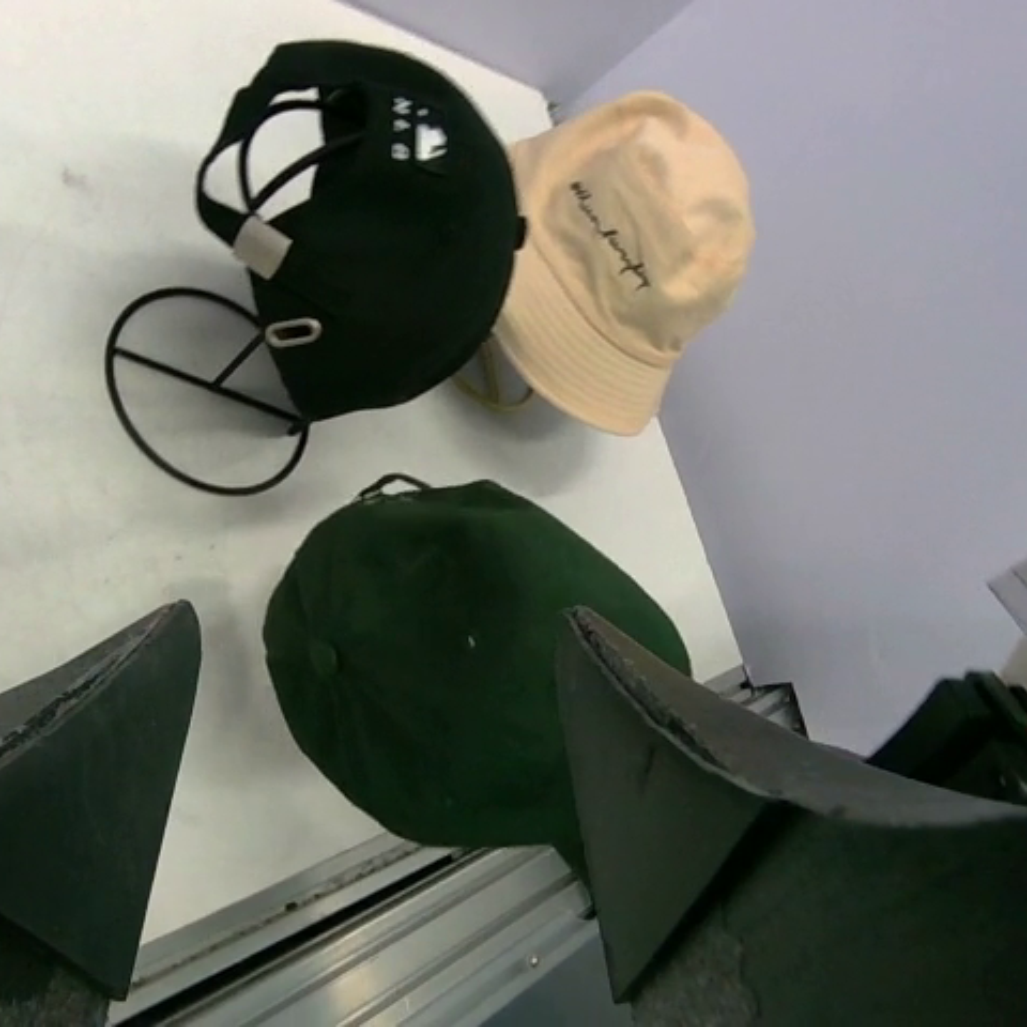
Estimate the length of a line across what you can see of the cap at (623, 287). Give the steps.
Actual size ~ 23.8 cm
Edges: (610, 430), (641, 94)
Apparent size = sqrt((641 - 610)**2 + (430 - 94)**2) = 337 px
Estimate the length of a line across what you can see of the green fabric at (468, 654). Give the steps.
Actual size ~ 13.9 cm
Edges: (378, 821), (545, 514)
Apparent size = sqrt((545 - 378)**2 + (821 - 514)**2) = 349 px
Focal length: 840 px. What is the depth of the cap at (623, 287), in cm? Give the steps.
Distance from the camera = focal length * actual size / apparent size = 840 * 23.8 / 337 = 59.3 cm
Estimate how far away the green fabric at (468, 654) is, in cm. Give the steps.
Distance from the camera = focal length * actual size / apparent size = 840 * 13.9 / 349 = 33.5 cm
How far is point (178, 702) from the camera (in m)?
0.136
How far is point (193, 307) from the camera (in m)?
0.550
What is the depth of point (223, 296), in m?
0.569
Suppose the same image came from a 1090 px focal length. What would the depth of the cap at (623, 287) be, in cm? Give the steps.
Distance from the camera = focal length * actual size / apparent size = 1090 * 23.8 / 337 = 77.0 cm
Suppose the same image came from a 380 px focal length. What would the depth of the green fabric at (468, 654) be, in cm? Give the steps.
Distance from the camera = focal length * actual size / apparent size = 380 * 13.9 / 349 = 15.1 cm
